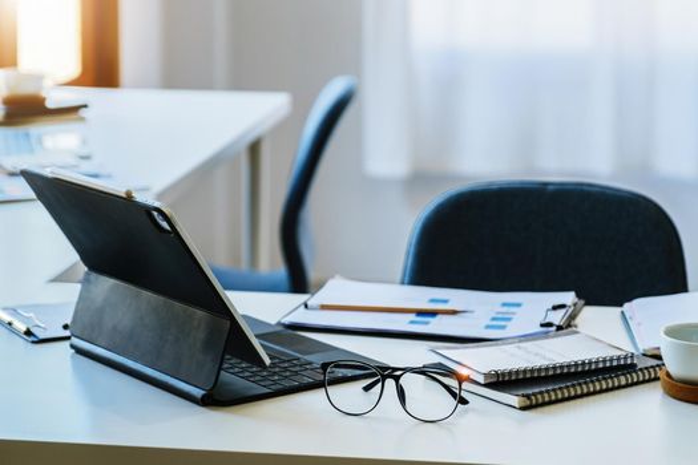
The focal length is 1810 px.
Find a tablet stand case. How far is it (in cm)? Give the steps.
Pixel: (149, 336)
Endpoints: (76, 304), (220, 368)
Size in the image = sqrt((220 - 76)^2 + (368 - 304)^2) = 158 px
Physical size: about 15.8 cm
Depth = focal length * physical size / size in the image = 1810 * 15.8 / 158 = 181.0 cm
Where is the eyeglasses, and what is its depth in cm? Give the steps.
Pixel: (408, 385)
Endpoints: (325, 381), (467, 400)
Size in the image = sqrt((467 - 325)^2 + (400 - 381)^2) = 143 px
Physical size: about 14.0 cm
Depth = focal length * physical size / size in the image = 1810 * 14.0 / 143 = 177.2 cm
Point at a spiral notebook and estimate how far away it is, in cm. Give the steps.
Pixel: (567, 384)
Endpoints: (465, 389), (660, 368)
Size in the image = sqrt((660 - 465)^2 + (389 - 368)^2) = 196 px
Physical size: about 19.0 cm
Depth = focal length * physical size / size in the image = 1810 * 19.0 / 196 = 175.5 cm
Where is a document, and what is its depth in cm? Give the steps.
Pixel: (432, 310)
Endpoints: (286, 315), (573, 312)
Size in the image = sqrt((573 - 286)^2 + (315 - 312)^2) = 287 px
Physical size: about 32.2 cm
Depth = focal length * physical size / size in the image = 1810 * 32.2 / 287 = 203.1 cm
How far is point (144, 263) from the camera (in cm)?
181.3
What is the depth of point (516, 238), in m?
2.375
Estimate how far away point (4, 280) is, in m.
2.147
